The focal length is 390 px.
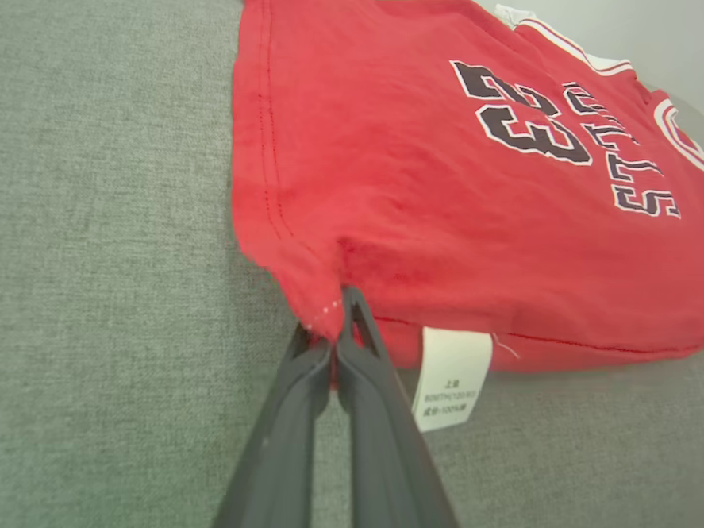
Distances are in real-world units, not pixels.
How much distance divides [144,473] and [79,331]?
0.153ft

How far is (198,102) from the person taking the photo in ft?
0.573

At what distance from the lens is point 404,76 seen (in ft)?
0.774

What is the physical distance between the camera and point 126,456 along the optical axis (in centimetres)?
9.6

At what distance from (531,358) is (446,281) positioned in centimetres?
4.6

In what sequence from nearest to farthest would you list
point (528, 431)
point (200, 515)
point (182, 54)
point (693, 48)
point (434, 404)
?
point (200, 515) < point (434, 404) < point (528, 431) < point (182, 54) < point (693, 48)

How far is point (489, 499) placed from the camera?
0.126 metres

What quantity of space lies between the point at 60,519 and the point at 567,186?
0.269 m

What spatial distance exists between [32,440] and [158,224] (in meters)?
0.077

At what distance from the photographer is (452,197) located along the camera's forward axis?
18.7 centimetres

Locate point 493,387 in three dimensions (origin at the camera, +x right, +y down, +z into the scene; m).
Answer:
(0.055, 0.048, 0.149)

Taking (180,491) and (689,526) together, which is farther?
(689,526)

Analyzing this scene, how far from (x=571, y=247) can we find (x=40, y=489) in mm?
232

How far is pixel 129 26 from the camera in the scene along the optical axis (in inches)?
7.61

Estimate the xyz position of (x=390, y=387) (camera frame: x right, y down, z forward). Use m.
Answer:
(0.007, 0.024, 0.073)

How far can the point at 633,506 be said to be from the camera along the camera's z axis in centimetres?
14.7

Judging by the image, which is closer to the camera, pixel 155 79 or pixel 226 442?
pixel 226 442

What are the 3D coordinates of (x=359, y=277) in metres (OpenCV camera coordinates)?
(0.002, 0.005, 0.130)

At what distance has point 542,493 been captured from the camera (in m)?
0.135

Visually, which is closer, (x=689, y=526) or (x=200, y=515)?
(x=200, y=515)

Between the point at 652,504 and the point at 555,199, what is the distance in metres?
0.149

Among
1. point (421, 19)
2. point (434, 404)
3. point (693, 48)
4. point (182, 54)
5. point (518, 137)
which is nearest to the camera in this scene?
point (434, 404)

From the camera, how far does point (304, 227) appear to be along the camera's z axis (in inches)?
5.60
